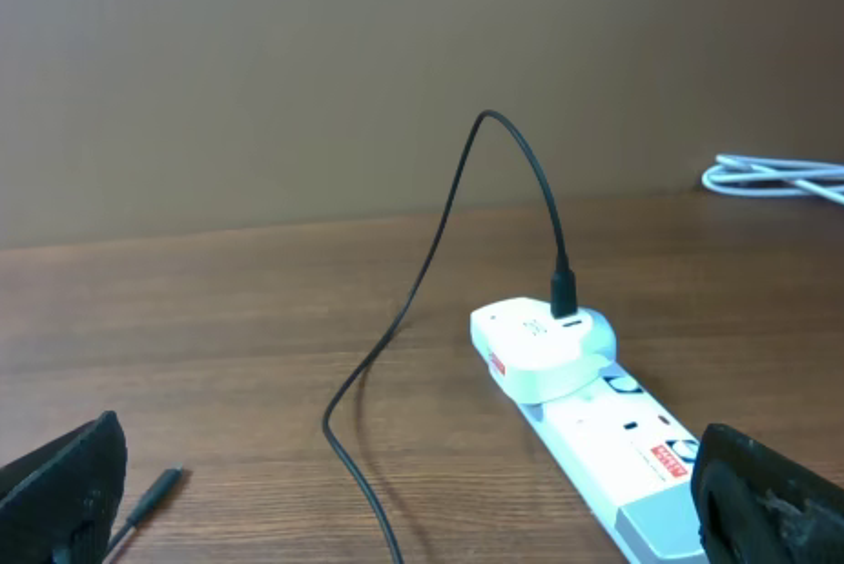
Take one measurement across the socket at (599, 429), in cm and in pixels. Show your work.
Actual span ≈ 6.6 cm
Edges: (556, 462), (650, 393)
Span in the image = √((650 − 556)² + (462 − 393)²) = 117 px
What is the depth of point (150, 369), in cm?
42.8
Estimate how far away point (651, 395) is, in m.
0.357
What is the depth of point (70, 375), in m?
0.430
